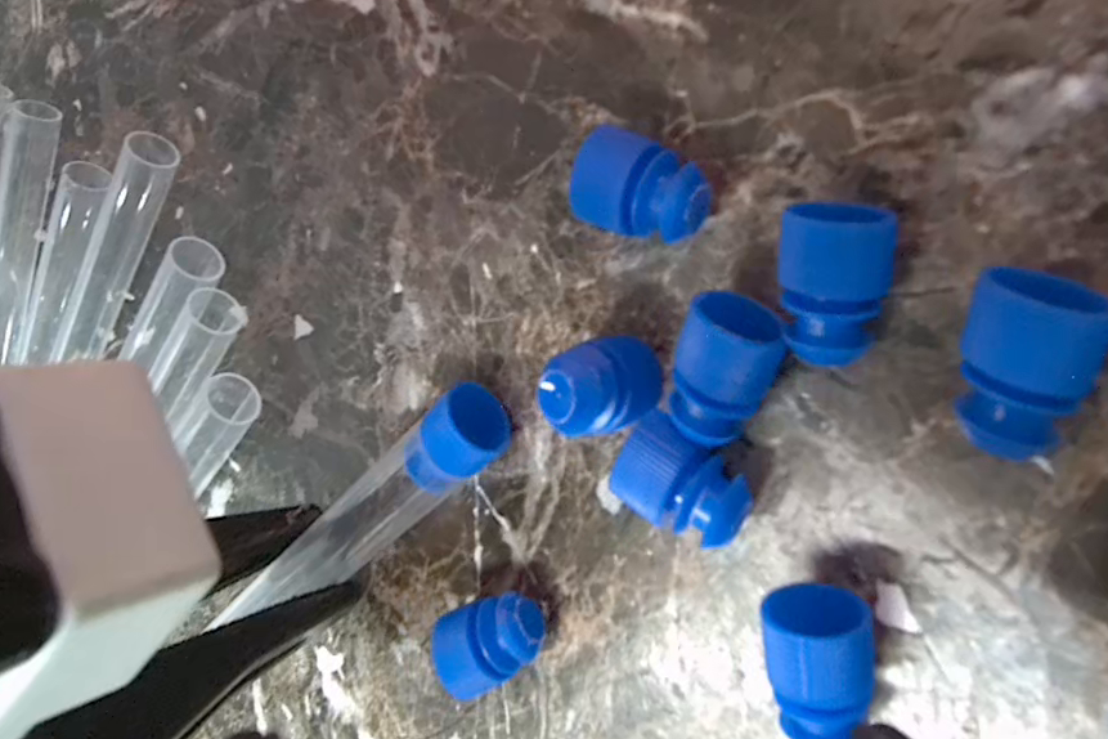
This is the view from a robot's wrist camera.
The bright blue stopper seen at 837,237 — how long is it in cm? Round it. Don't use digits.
two centimetres
